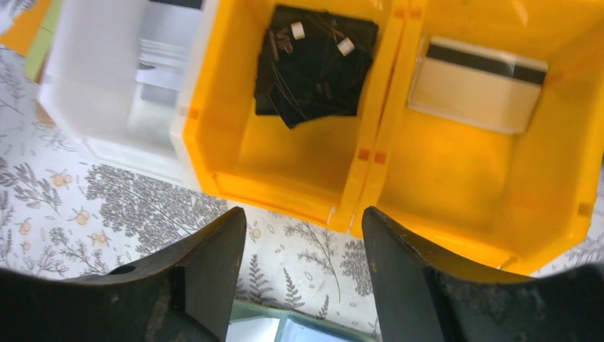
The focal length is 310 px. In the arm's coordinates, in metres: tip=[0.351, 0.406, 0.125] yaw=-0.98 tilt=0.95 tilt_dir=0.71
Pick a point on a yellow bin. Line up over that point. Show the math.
Yellow bin: at (292, 171)
Where the gripper would land: (320, 206)
Offset right in the image ≈ -0.030 m
Offset up in the image ≈ 0.029 m
Image right, in the arm's axes = (cos(yaw), sin(yaw)) = (cos(-0.98), sin(-0.98)) = (0.557, -0.830)
Image up, in the arm's axes = (-sin(yaw), cos(yaw)) = (0.830, 0.557)
Move = offset right × image right + offset up × image up = -0.030 × (0.557, -0.830) + 0.029 × (0.830, 0.557) = (0.007, 0.041) m
Target = tip + move = (0.351, 0.406) + (0.007, 0.041) = (0.358, 0.447) m
Distance to move = √(0.007² + 0.041²) = 0.042 m
Already lined up (within 0.02 m)? 0.042 ≥ 0.02, so no
